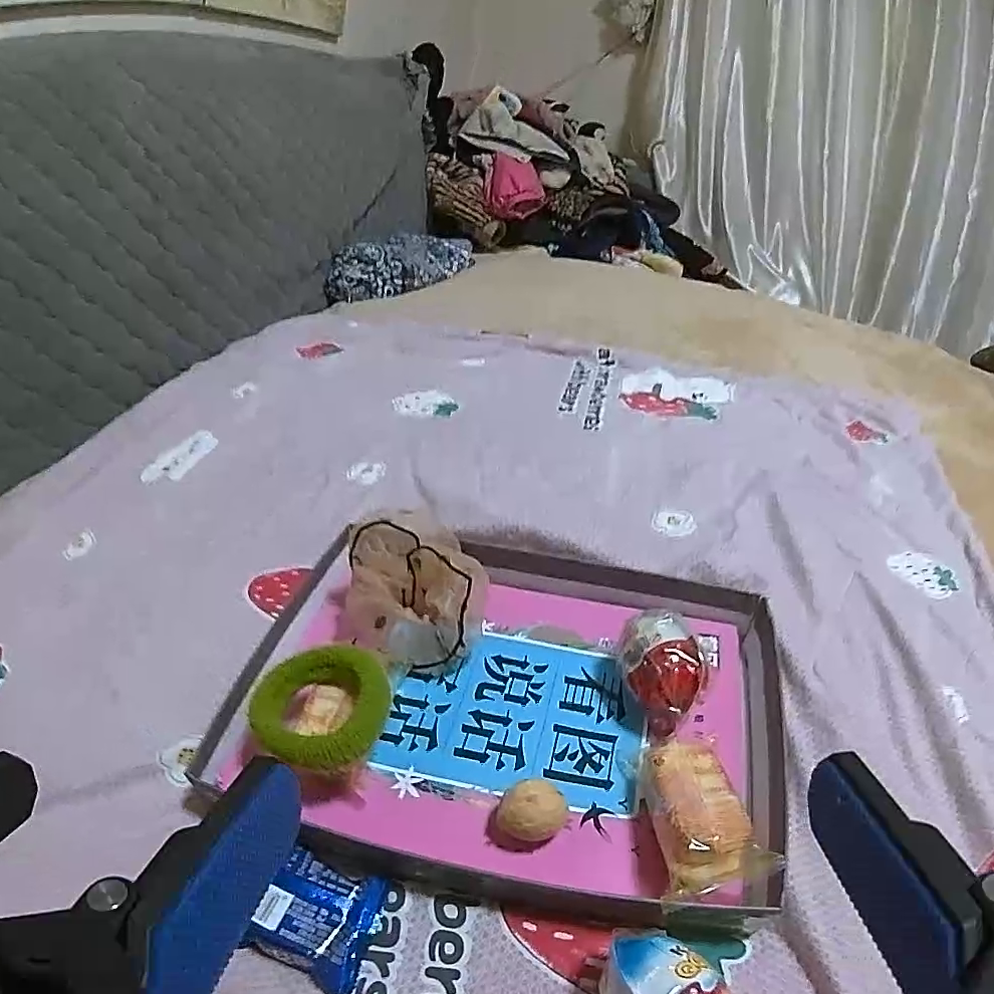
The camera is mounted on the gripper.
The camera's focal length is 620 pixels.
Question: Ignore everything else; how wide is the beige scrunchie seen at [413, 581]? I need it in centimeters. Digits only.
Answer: 8.9

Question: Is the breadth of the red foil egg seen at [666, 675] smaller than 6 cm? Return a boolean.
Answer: true

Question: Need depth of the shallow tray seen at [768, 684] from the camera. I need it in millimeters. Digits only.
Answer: 361

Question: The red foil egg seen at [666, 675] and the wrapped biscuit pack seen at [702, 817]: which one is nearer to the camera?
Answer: wrapped biscuit pack

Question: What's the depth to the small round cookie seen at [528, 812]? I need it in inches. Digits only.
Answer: 10.9

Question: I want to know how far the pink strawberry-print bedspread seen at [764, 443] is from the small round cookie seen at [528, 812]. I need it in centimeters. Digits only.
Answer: 50.1

